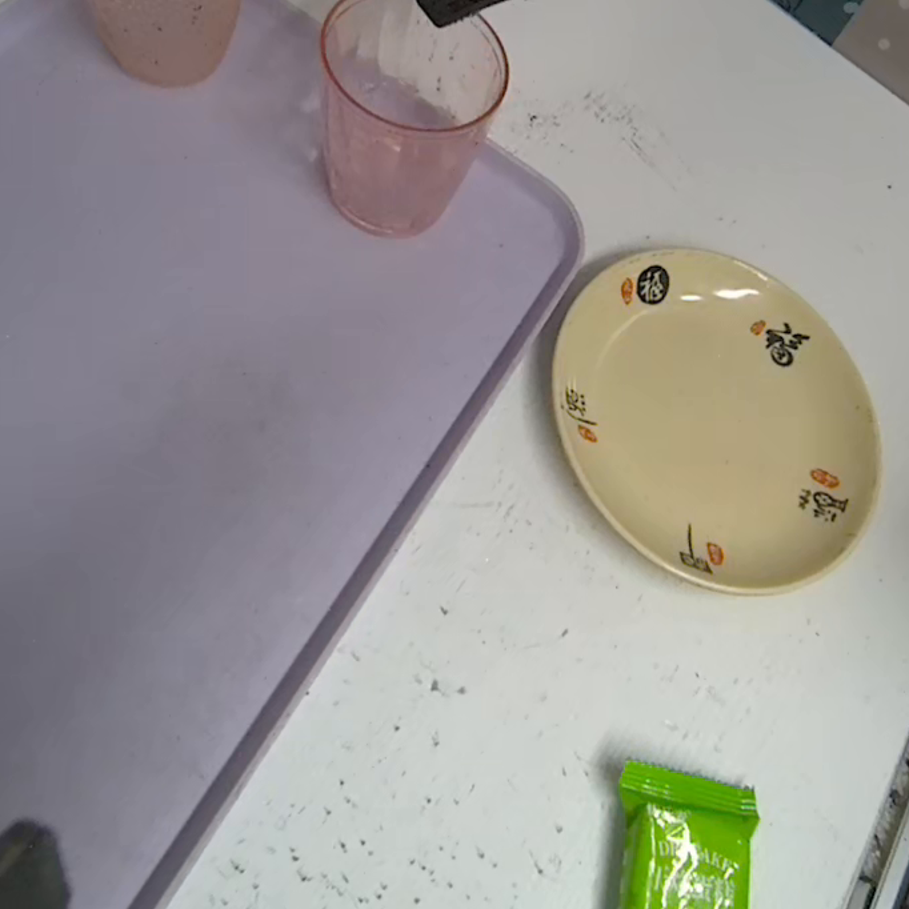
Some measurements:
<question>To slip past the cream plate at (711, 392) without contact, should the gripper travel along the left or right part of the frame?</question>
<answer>left</answer>
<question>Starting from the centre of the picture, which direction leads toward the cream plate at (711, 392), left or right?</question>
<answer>right</answer>
